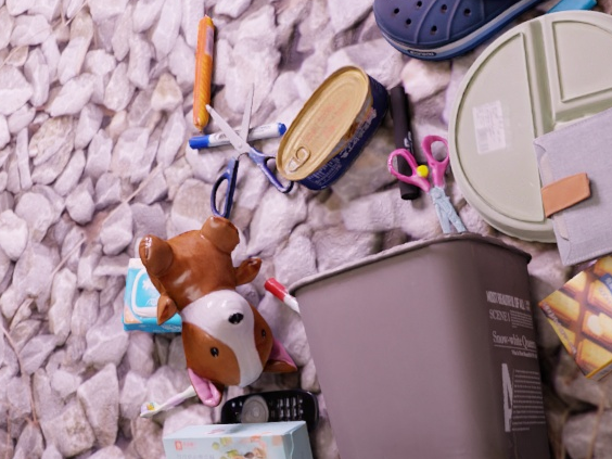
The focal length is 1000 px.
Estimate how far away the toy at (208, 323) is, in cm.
109.5
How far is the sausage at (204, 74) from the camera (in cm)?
128.2
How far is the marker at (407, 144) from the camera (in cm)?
108.5
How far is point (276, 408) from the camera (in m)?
1.10
